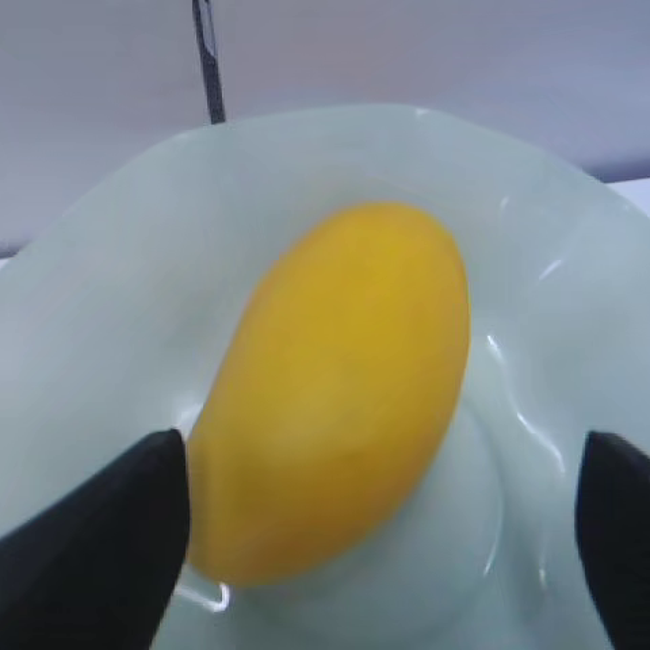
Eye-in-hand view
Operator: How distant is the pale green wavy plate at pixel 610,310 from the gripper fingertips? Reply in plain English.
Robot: About 4.3 in from the pale green wavy plate at pixel 610,310.
